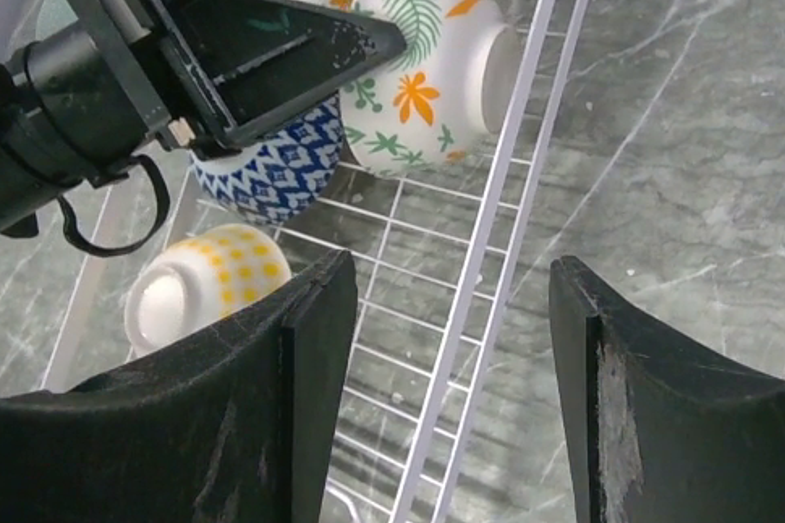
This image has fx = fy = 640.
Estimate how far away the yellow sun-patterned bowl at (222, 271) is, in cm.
38.2
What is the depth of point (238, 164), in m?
0.39
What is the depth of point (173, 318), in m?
0.37
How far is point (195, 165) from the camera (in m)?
0.41
